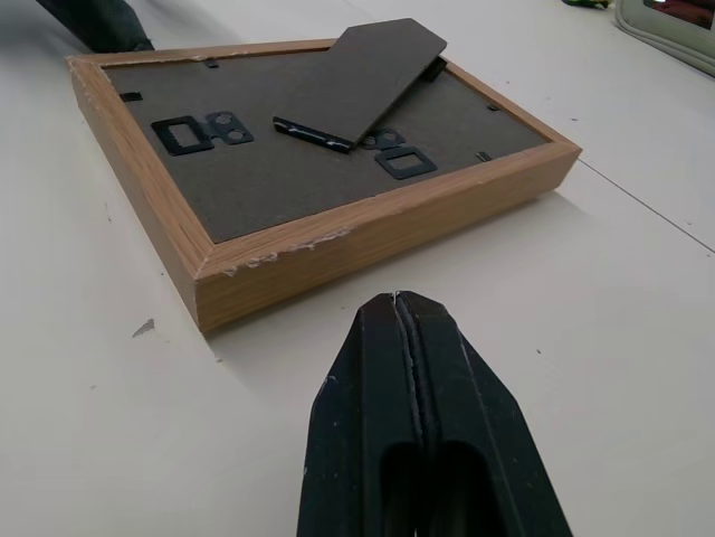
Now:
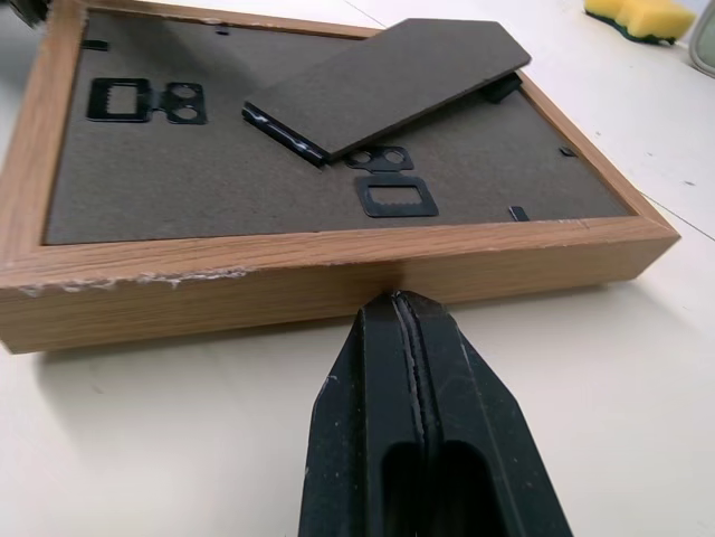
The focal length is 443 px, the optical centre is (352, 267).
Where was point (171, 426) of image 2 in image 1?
[129, 245]
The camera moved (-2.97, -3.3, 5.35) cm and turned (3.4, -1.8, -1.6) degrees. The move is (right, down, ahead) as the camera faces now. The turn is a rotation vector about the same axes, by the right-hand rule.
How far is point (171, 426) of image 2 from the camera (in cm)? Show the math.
In image 1: (129, 245)
Lens distortion: small
Without the rotation = (129, 245) rotated by (-3.4, 1.8, 1.6) degrees = (147, 266)
Disparity in y = 266 - 426 = -160 px
Pixels from centre = 266 - 267 = -1 px
Depth = (focal length * move down - pixels from centre * move ahead) / disparity = (443 * (-3.3) - (-1) * 5.35) / (-160) = (-1461.9 - (-5.35)) / (-160) = -1456.55 / (-160) = 9.1 cm
